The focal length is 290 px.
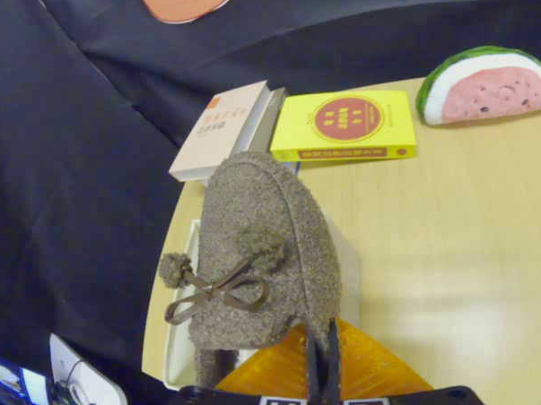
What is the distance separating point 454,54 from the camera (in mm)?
560

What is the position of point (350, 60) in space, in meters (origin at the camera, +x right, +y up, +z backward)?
(0.197, 0.445, -0.676)

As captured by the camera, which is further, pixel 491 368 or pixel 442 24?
pixel 442 24

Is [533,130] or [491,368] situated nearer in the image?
[491,368]

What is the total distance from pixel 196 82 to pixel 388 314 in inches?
34.84

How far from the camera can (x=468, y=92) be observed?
383mm

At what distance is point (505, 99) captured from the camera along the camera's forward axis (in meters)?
0.36

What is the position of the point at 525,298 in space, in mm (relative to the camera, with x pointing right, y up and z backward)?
(331, -159, -254)

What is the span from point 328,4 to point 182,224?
0.71m

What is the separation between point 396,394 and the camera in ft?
0.22

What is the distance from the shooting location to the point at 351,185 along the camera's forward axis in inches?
19.91

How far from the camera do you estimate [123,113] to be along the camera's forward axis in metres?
0.92

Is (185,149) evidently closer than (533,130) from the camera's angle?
No

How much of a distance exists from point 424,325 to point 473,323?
0.07m

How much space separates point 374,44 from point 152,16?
26.27 inches

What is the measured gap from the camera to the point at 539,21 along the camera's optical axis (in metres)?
0.34

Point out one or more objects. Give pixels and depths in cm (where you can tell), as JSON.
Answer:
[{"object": "pale book", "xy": [221, 129], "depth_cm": 58.5}, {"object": "wooden table", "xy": [515, 244], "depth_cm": 30.4}, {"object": "brown fuzzy shoe", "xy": [264, 253]}, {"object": "yellow book", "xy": [346, 125], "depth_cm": 51.0}, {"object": "white storage box", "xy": [179, 355]}, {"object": "watermelon plush", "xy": [490, 87], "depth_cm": 35.7}]

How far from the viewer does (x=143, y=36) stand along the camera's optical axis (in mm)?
698
